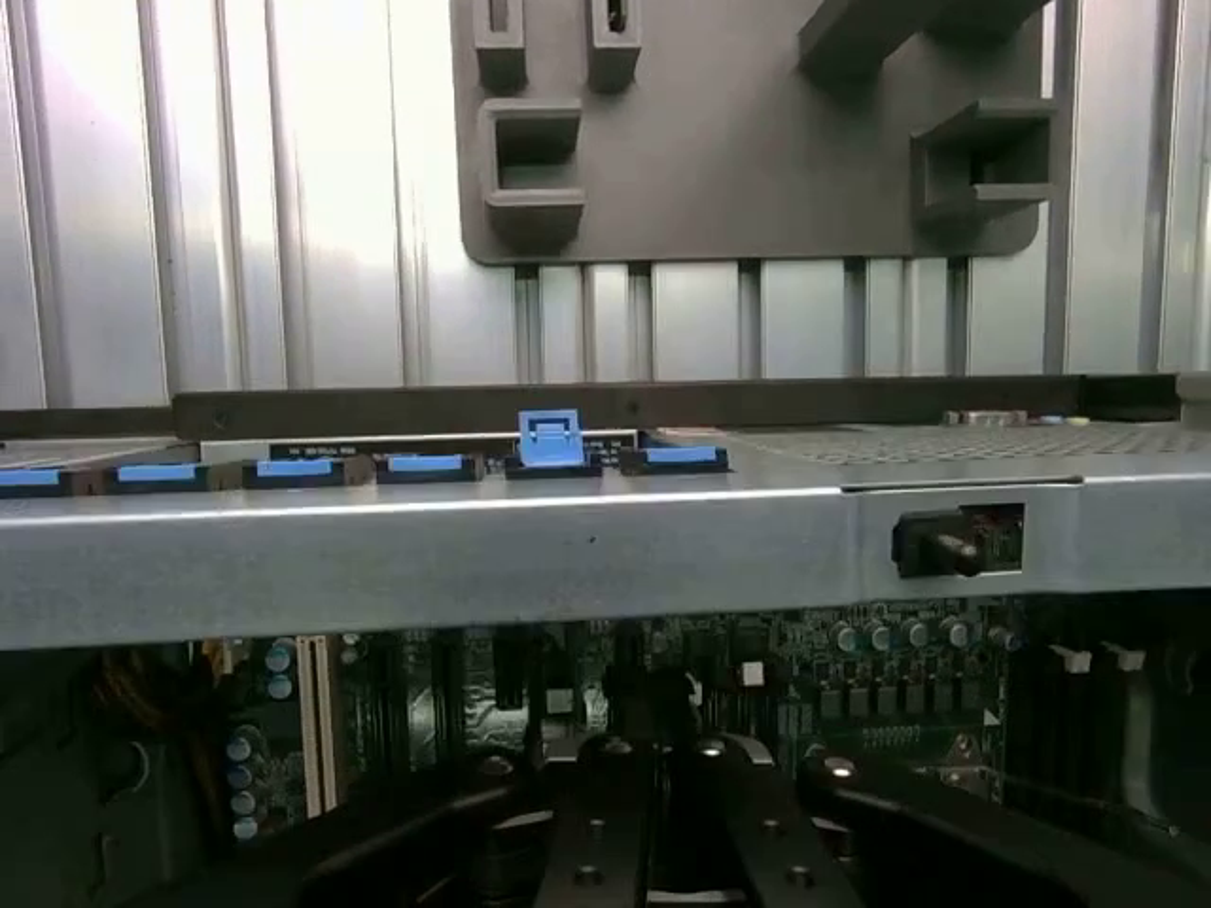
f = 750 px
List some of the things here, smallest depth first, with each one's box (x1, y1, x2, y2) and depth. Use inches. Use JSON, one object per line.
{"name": "black plastic latch", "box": [891, 511, 986, 579], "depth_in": 4.0}
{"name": "blue plastic latch", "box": [117, 463, 197, 482], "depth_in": 4.5}
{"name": "blue plastic latch", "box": [255, 460, 333, 479], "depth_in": 4.6}
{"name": "blue plastic latch", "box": [388, 454, 464, 473], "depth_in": 4.7}
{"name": "blue plastic latch", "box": [643, 446, 719, 463], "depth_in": 4.8}
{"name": "blue plastic latch", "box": [518, 409, 587, 467], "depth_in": 5.3}
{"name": "gray plastic panel", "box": [450, 0, 1046, 263], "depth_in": 10.2}
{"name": "green circuit board", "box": [373, 598, 1016, 796], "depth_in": 10.5}

